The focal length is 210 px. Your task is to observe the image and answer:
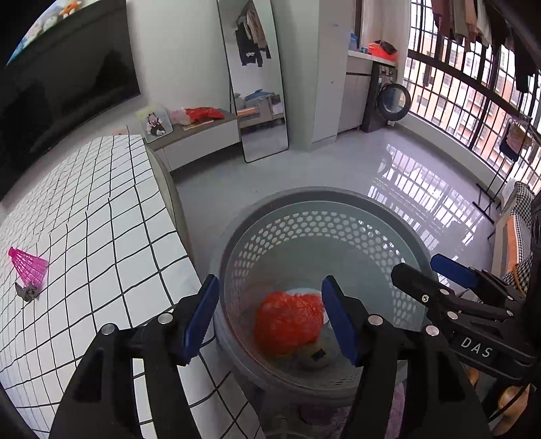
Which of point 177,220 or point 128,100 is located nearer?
point 177,220

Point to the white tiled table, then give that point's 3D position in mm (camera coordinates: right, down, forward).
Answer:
(100, 219), at (-233, -9, 214)

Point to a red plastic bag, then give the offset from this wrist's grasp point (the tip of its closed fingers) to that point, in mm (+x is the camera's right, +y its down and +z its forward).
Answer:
[287, 322], offset (28, 128, 194)

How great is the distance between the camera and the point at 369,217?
0.28 meters

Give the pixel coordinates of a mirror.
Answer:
(253,78)

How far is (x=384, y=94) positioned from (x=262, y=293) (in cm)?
232.3

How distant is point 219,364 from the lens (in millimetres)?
140

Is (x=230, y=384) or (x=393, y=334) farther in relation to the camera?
(x=230, y=384)

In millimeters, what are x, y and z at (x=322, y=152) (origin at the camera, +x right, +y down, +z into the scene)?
(434, -620, 1641)

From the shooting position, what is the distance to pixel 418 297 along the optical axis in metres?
0.10

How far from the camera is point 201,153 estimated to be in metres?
1.29

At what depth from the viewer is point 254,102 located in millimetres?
1308

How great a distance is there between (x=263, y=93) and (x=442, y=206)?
168.2 centimetres

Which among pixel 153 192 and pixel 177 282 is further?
pixel 153 192

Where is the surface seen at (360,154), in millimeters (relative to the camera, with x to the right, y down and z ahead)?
(800, -646, 1660)

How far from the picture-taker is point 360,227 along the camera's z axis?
29.3 centimetres

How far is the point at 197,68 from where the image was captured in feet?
3.38

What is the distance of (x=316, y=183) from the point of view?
137.7 cm

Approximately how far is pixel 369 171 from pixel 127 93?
1.82 m

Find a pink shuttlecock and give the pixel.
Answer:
(25, 266)

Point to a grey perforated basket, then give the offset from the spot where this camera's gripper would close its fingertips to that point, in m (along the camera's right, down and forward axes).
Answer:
(338,209), offset (0.098, -0.060, 0.161)

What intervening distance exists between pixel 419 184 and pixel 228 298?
1852mm
